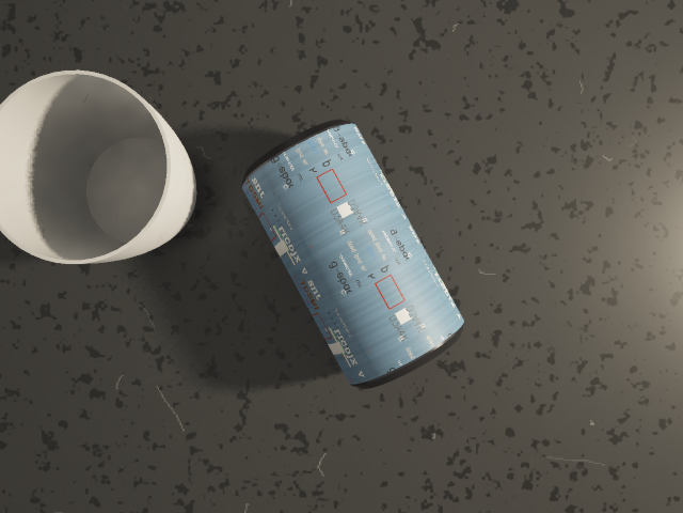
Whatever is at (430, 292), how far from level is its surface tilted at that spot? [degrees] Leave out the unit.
45

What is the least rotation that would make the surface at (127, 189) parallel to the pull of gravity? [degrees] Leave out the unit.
90

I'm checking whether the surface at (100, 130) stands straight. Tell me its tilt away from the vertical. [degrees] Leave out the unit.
10

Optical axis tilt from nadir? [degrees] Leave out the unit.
1

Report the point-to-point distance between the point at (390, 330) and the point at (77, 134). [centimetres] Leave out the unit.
19

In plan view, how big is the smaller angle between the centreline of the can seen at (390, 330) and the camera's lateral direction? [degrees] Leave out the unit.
61

